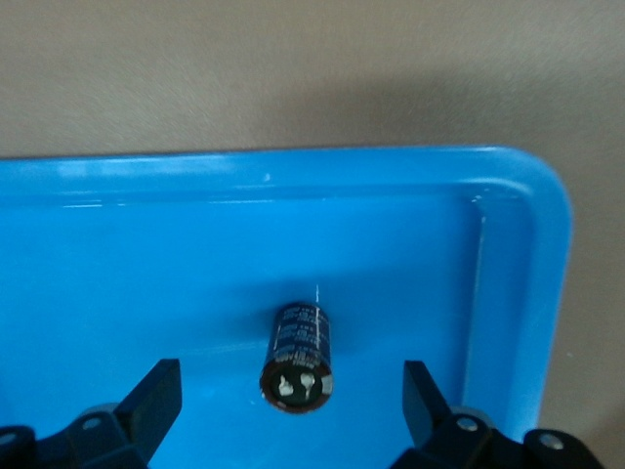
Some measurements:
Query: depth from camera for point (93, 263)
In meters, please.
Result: 0.189 m
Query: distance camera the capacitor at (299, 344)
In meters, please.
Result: 0.158 m
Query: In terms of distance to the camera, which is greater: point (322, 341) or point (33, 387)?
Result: point (33, 387)
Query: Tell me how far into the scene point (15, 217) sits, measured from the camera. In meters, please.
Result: 0.182 m
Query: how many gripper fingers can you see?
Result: there are two gripper fingers in view.
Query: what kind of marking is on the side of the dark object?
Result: small, pale printed text
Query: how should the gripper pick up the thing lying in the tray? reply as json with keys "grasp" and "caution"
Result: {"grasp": "close the jaws gently on its left and right sides", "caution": "it's round and could roll, so centre it between the jaws first"}
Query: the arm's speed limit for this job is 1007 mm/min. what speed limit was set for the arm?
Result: the arm's speed limit is 1007 mm/min.
